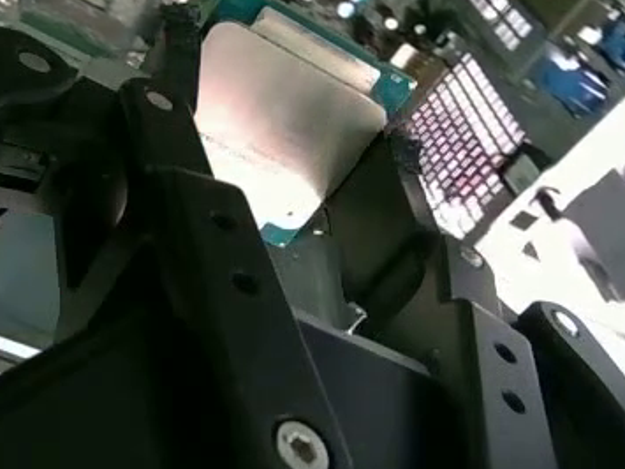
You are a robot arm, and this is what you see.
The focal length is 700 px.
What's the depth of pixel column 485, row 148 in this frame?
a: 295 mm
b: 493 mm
a
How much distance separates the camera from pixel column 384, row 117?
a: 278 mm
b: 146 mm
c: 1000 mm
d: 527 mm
b
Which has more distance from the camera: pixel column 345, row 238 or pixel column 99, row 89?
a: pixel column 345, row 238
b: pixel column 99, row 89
a
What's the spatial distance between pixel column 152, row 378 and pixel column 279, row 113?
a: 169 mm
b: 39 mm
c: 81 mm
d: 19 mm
c
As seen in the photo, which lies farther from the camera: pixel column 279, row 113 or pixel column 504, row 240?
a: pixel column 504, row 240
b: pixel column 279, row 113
a
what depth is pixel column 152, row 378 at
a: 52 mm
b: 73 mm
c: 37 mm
b
